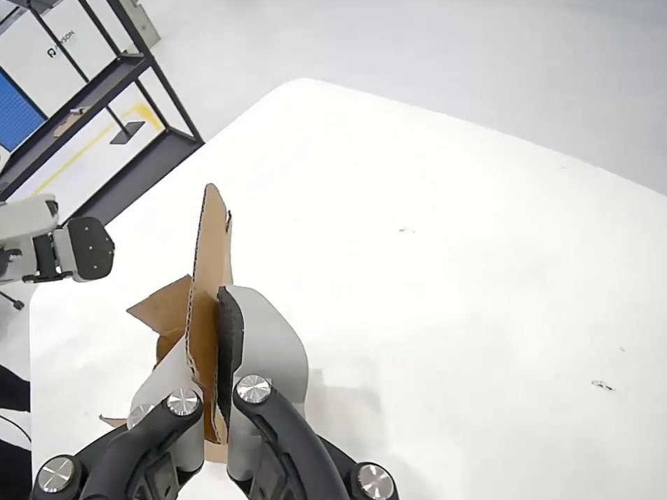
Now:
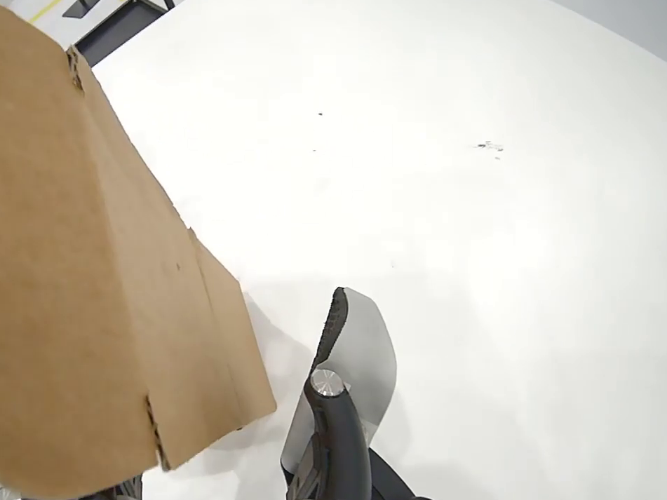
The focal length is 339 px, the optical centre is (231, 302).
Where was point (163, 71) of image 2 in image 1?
[190, 196]
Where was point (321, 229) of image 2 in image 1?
[298, 295]
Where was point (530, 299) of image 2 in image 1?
[436, 326]
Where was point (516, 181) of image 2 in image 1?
[424, 249]
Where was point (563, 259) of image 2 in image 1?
[457, 297]
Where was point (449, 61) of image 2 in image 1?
[379, 173]
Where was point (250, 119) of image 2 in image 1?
[249, 225]
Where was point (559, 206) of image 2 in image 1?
[453, 262]
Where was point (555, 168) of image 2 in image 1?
[450, 237]
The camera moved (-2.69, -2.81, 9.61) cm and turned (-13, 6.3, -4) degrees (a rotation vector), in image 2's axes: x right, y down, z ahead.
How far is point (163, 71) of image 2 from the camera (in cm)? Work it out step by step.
Same point in image 1: (190, 196)
Lens distortion: too large to triangulate
Estimated depth ≈ 34.6 cm
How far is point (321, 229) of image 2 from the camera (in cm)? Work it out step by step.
Same point in image 1: (298, 295)
Lens distortion: small
Without the rotation = (298, 295) rotated by (13, -6.3, 4) degrees = (264, 221)
Disparity in x = 264 − 321 = -57 px
Pixels from centre = 264 − 231 = 33 px
Depth = (focal length × move right − pixels from centre × move ahead) ÷ disparity = (339 × (-2.69) − 33 × 9.61) ÷ (-57) = (-911.91 − 317.13) ÷ (-57) = -1229.04 ÷ (-57) = 21.6 cm
